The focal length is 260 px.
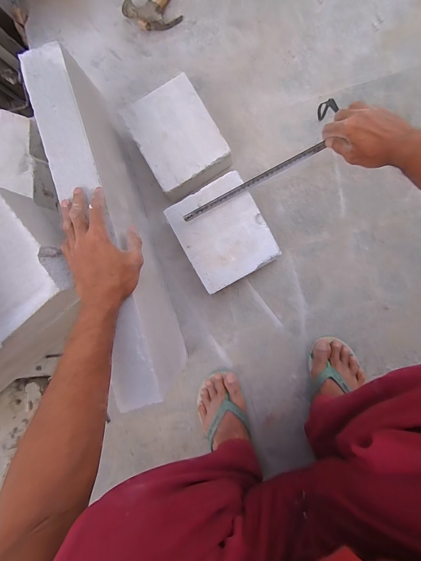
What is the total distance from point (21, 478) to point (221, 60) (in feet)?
2.521

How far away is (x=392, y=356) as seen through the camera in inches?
20.92

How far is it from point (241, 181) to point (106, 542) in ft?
1.658

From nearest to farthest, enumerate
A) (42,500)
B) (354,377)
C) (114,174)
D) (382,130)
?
(42,500), (382,130), (114,174), (354,377)

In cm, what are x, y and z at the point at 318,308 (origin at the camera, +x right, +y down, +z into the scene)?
(23.4, 6.0, 55.1)

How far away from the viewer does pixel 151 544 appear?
0.641 feet

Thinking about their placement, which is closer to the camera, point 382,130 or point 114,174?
point 382,130

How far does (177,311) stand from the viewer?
1.904 ft

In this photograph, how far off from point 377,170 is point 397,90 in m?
0.170

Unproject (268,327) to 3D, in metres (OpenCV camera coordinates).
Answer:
(0.129, 0.103, 0.571)

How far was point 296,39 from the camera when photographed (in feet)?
1.747

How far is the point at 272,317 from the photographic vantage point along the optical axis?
0.569m

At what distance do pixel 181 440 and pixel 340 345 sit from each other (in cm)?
40.7

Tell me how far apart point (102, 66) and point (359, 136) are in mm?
591

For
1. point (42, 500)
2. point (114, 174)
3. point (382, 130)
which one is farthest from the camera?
point (114, 174)

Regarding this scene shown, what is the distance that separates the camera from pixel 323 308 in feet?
1.804

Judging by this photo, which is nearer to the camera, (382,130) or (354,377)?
(382,130)

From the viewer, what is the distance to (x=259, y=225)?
0.490 m

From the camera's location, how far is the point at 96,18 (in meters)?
0.590

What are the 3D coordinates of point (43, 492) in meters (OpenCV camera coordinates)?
(-0.162, 0.206, 0.265)

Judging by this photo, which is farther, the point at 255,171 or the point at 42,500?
the point at 255,171

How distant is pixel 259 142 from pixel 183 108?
17.5 cm

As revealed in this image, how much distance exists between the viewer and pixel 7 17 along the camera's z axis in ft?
2.015
